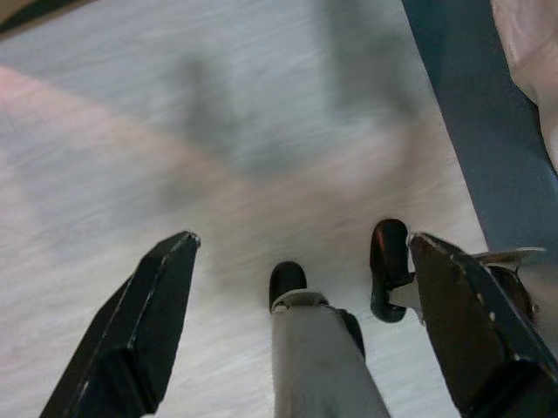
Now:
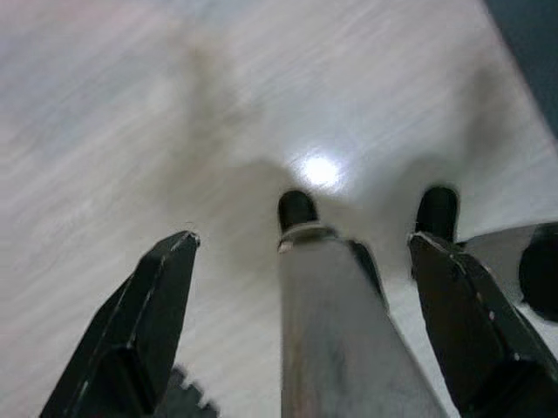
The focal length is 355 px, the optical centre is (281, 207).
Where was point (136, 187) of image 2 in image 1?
hidden
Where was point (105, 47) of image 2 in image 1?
[152, 158]
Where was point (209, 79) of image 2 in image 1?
[244, 211]
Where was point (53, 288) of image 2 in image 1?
[32, 385]
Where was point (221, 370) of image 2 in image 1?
out of view
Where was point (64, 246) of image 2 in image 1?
[57, 342]
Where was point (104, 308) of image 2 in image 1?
on the gripper
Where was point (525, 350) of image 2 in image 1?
on the gripper
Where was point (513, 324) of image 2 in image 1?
on the gripper
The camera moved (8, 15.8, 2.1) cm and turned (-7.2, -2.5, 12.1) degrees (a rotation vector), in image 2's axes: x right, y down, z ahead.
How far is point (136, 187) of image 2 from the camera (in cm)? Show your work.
Same point in image 1: hidden, so can't triangulate
Depth by eye ≈ 62.0 cm
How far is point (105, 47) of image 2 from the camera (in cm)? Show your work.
Same point in image 1: (152, 158)
Lens distortion: small
With the camera's turn undone = (152, 158) rotated by (7.2, 2.5, -12.1) degrees = (155, 140)
Disparity in y = 140 - 47 = 93 px
Pixels from centre = 140 - 207 = -67 px
Depth = (focal length · move down - pixels from centre · move ahead) / disparity = (355 · 15.8 - (-67) · 2.1) / 93 = (5609 - (-140.7)) / 93 = 5749.7 / 93 = 61.8 cm
